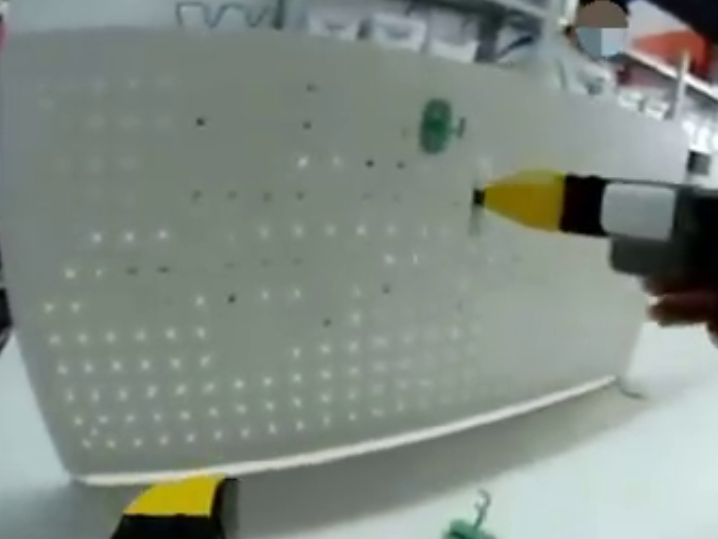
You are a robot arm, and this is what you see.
Prompt: Give me the depth of the spot at pixel (626, 457). Answer in cm.
Response: around 42.2 centimetres

Prompt: What distance separates the spot at pixel (435, 161) from the camera (cm)?
Response: around 36.1 centimetres

Prompt: Need to know if the spot at pixel (682, 85) is further from the camera than the spot at pixel (383, 217). Return a boolean.
Response: true

Prompt: camera to the spot at pixel (273, 137) distance pls
Answer in cm.
Response: around 31.5 centimetres

Prompt: From where the camera sits, does the spot at pixel (193, 148) lie nearer than the spot at pixel (152, 520)? Return a boolean.
Response: false

Prompt: What's the straight distance from the spot at pixel (435, 161) over to the spot at pixel (152, 520) (cm)?
Response: around 33.1 centimetres

